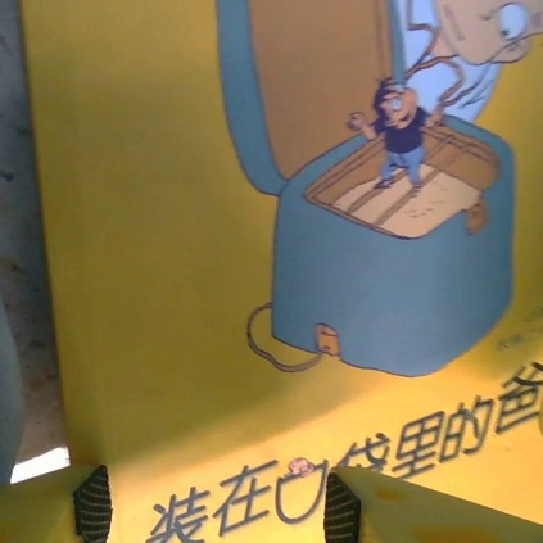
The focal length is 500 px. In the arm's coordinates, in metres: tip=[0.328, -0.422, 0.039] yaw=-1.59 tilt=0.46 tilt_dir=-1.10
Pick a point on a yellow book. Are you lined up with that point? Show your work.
Yellow book: pixel (330, 217)
Going straight down, the gripper lands at: (195, 465)
Error right in the picture: about 0.025 m
Error up in the picture: about 0.049 m
Picture right, in the arm's axes = (cos(yaw), sin(yaw)) = (cos(-1.59), sin(-1.59)) = (-0.019, -1.000)
Picture up, in the arm's axes = (-sin(yaw), cos(yaw)) = (1.000, -0.019)
Move = error right * picture right + error up * picture up = 0.025 * (-0.019, -1.000) + 0.049 * (1.000, -0.019) = (0.049, -0.026) m
Target = tip + move = (0.328, -0.422) + (0.049, -0.026) = (0.377, -0.448) m
Length of the move = sqrt(0.049^2 + (-0.026)^2) = 0.055 m
Lined up (within 0.02 m)? 0.055 >= 0.02, so no
